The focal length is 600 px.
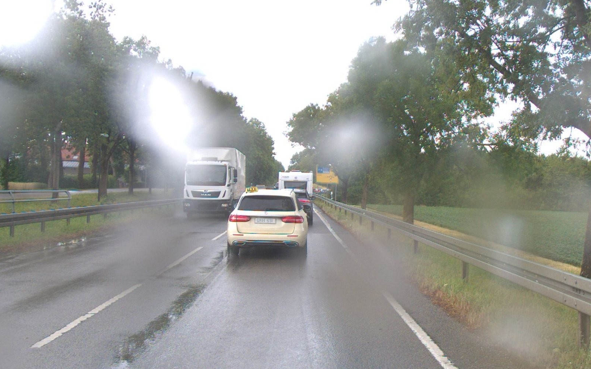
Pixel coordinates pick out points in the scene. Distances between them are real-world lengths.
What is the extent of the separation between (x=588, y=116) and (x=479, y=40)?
104 inches

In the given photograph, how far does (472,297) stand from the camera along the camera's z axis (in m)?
7.74

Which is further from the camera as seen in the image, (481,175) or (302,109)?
(302,109)

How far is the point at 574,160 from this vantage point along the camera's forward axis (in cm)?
1613

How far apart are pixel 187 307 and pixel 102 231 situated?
13.3 meters

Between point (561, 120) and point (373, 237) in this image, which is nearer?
point (561, 120)

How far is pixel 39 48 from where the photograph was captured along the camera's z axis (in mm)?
35618

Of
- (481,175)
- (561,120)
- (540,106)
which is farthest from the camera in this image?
(481,175)

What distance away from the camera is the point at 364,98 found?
2716 cm

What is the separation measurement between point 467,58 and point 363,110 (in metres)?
13.8

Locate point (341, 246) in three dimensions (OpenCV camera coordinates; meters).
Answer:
(1.25, 1.59, 16.11)

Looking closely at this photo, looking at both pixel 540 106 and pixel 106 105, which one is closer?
pixel 540 106

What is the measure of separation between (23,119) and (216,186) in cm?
1341

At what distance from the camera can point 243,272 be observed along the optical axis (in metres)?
11.0

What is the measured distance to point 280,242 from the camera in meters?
12.8

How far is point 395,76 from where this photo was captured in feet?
88.2

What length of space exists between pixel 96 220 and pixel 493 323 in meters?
20.4

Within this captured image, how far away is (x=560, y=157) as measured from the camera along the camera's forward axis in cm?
1617

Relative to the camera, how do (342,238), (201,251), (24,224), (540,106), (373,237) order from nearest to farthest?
(540,106) < (201,251) < (24,224) < (373,237) < (342,238)

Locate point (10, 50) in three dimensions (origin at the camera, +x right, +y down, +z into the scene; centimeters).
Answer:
(-1712, -772, 3645)

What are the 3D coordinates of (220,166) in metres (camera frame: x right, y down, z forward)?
(-3.80, -0.87, 30.56)

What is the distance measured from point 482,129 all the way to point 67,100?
2300cm

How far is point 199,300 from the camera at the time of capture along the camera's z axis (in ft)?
27.3
